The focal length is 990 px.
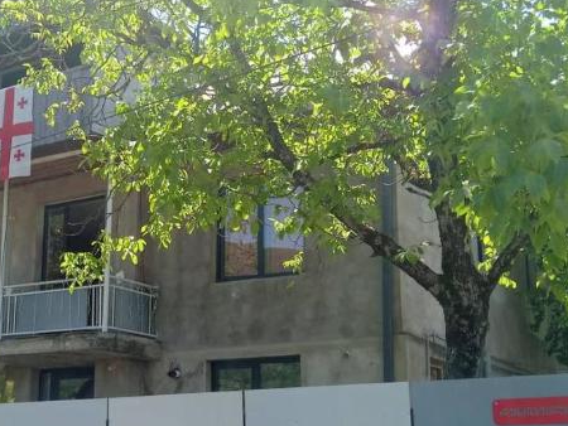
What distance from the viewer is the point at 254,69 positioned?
8.67 metres

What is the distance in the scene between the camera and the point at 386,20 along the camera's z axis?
878cm

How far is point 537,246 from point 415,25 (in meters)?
3.13

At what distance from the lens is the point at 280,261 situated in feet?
48.6

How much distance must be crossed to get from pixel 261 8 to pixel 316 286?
6.73 metres

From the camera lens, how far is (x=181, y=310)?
1522cm

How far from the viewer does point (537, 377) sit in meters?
6.75

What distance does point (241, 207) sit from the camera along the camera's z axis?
9.33 meters

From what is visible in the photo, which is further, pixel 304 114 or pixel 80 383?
pixel 80 383

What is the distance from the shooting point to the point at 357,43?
897cm

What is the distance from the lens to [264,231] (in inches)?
593

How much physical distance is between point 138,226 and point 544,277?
25.8ft

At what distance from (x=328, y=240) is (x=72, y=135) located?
2.79m

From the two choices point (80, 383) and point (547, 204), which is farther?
point (80, 383)

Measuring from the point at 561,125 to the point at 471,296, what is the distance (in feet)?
9.10

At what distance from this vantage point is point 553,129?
592cm

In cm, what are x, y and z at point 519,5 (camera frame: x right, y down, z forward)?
(172, -153, 772)

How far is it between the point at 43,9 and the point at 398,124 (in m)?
3.88

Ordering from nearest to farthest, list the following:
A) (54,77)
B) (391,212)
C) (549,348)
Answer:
1. (54,77)
2. (391,212)
3. (549,348)

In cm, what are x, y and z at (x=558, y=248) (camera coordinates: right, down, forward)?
(155, 21, 592)

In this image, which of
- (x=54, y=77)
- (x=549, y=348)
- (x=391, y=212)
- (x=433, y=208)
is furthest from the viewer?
(x=549, y=348)

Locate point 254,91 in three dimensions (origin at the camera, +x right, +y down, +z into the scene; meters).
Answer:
(-0.26, -1.04, 8.55)

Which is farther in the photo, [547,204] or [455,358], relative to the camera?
[455,358]
